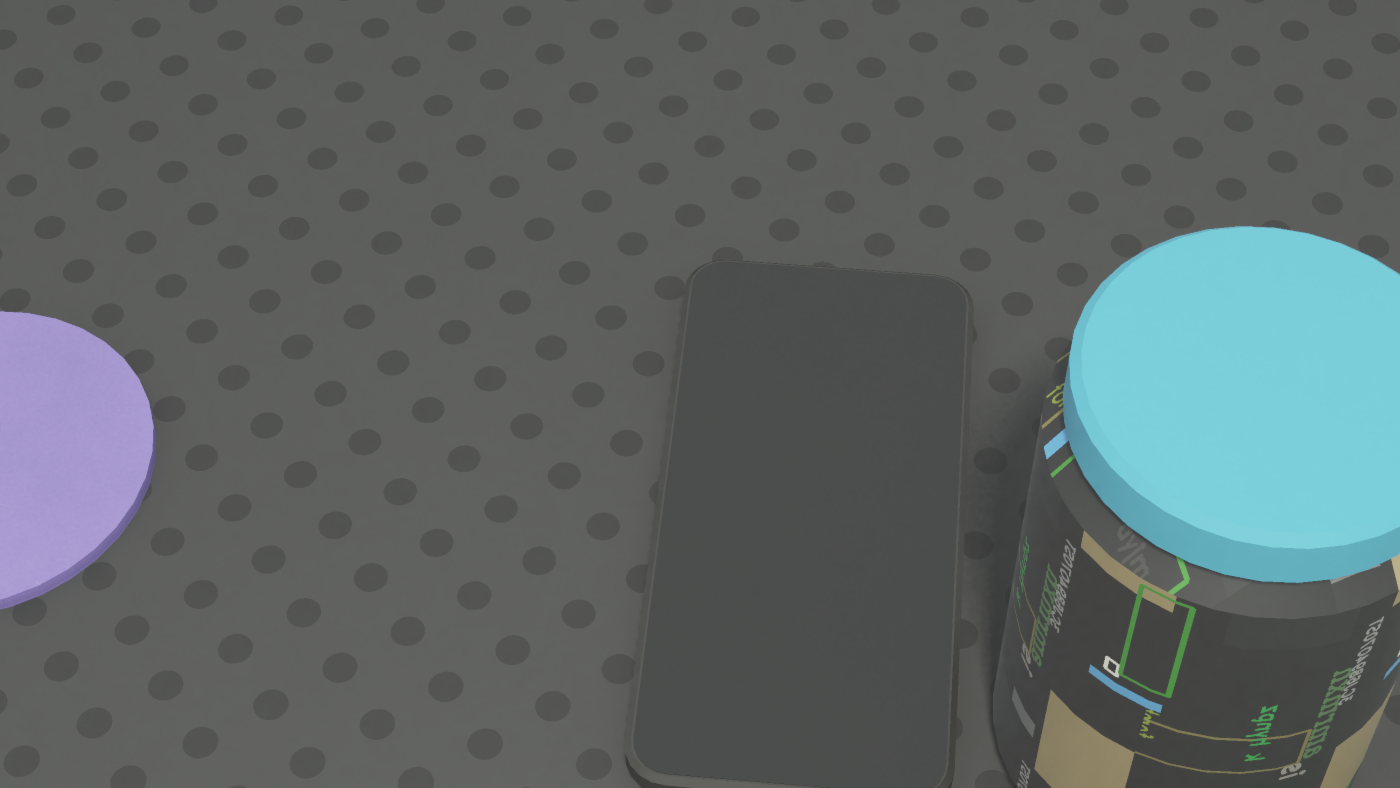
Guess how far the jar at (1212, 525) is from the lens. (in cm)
44.6cm

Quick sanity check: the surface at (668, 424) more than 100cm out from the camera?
Nope

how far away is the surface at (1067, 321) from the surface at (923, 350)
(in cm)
4.2cm

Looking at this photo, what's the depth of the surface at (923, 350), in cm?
62.7cm

